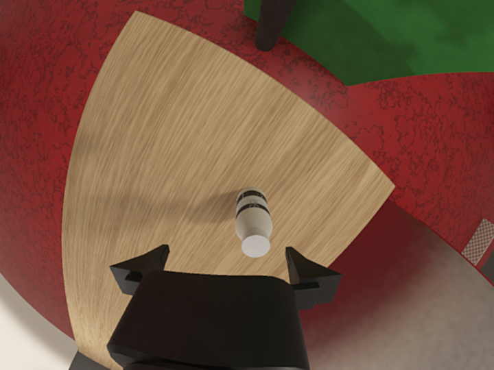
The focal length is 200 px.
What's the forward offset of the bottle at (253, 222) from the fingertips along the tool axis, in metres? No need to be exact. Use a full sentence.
Along the tool axis, the bottle at (253, 222) sits beyond the tool tip by 0.07 m.
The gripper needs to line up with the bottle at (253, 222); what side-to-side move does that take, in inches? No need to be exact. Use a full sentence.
Compared with the fingertips, the bottle at (253, 222) sits off to the side by 1 in to the right.
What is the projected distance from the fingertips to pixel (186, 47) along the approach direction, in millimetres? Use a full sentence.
The gripper's remaining advance to be level with pixel (186, 47) is 159 mm.
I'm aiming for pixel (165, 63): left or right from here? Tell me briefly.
To grasp pixel (165, 63), the jaws have to slide left.
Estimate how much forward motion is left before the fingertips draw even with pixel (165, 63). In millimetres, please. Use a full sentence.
For the fingertips to be even with pixel (165, 63), the arm must advance 158 mm.
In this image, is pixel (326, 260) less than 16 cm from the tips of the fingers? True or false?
false
